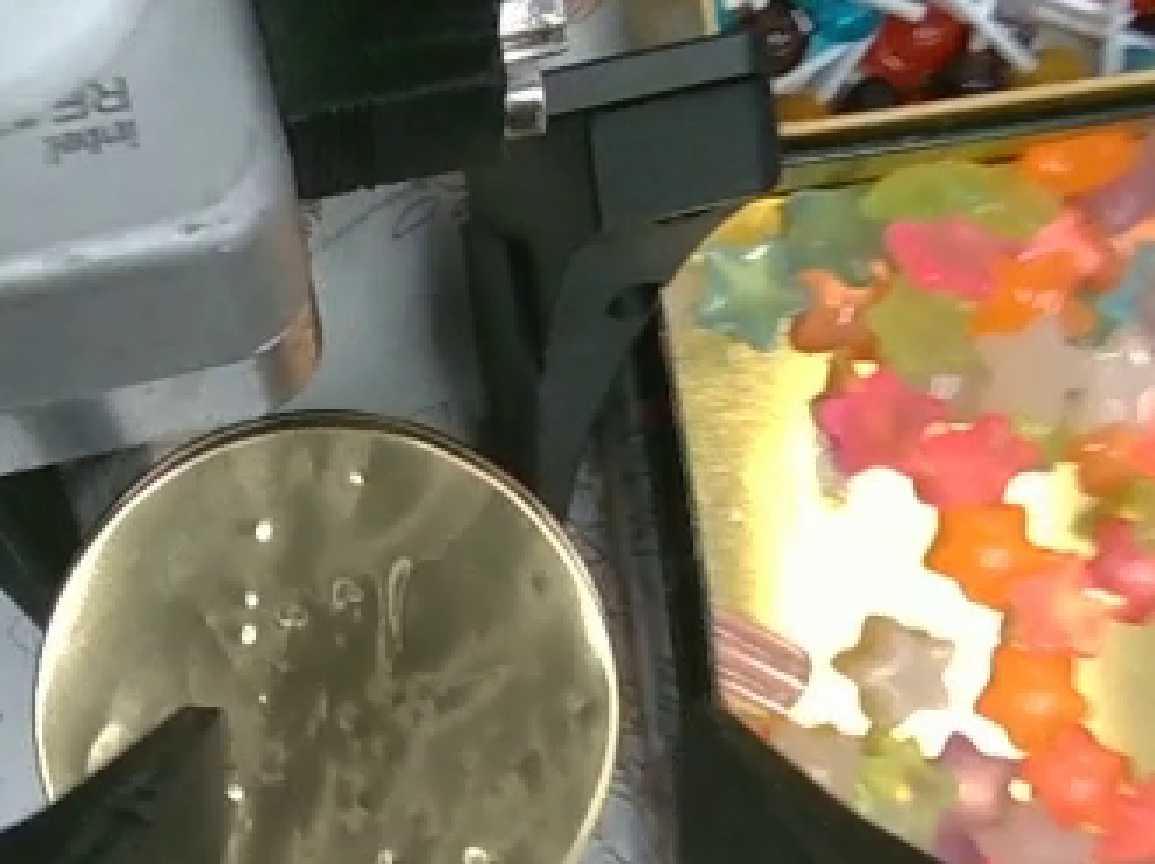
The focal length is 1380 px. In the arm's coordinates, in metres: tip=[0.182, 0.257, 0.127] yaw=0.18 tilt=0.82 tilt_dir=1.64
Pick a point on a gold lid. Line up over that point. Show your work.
Gold lid: at (341, 582)
Spot straight below the gripper: (417, 676)
Offset right in the picture ~ -0.011 m
Offset up in the picture ~ 0.013 m
Picture right, in the arm's axes = (cos(yaw), sin(yaw)) = (cos(0.18), sin(0.18)) = (0.984, 0.179)
Picture up, in the arm's axes = (-sin(yaw), cos(yaw)) = (-0.179, 0.984)
Move = offset right * picture right + offset up * picture up = -0.011 * (0.984, 0.179) + 0.013 * (-0.179, 0.984) = (-0.013, 0.011) m
New position = tip + move = (0.182, 0.257) + (-0.013, 0.011) = (0.169, 0.268) m
Length of the move = sqrt((-0.013)**2 + 0.011**2) = 0.017 m
Lined up to begin with (within 0.02 m)? 0.017 < 0.02, so yes
